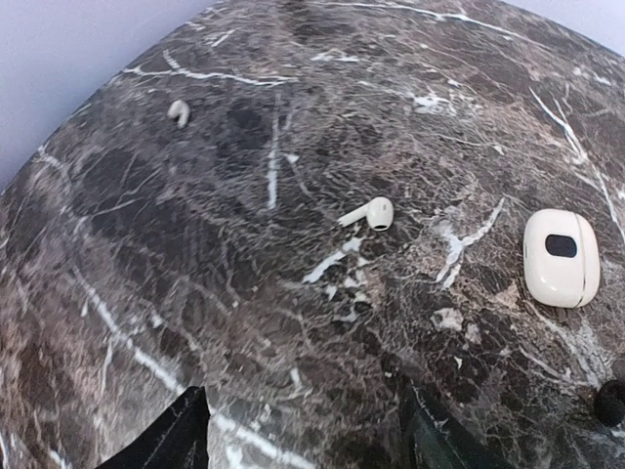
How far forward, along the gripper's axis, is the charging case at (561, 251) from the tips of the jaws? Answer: The approach depth from the fingertips to the charging case is about 54 mm.
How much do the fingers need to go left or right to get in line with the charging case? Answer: To line the gripper up with the charging case, it needs to move 127 mm right.
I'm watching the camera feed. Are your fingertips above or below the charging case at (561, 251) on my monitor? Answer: In the image, the fingertips are below the charging case at (561, 251).
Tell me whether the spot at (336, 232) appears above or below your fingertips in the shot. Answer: In the shot, the spot at (336, 232) is above the fingertips.
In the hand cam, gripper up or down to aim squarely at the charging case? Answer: Judging by the wrist camera, the tool tip reaches alignment with the charging case by moving up.
